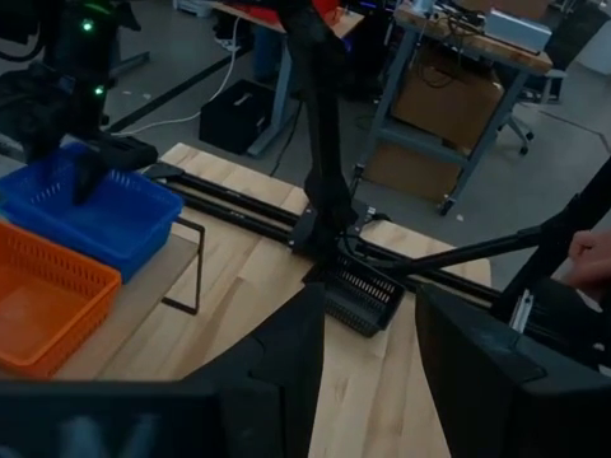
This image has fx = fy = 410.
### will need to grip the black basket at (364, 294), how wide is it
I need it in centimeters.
16.4 cm

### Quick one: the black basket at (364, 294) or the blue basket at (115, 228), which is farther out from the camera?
The black basket

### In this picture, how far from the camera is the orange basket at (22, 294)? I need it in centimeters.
41.6 cm

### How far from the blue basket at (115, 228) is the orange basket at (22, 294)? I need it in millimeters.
126 mm

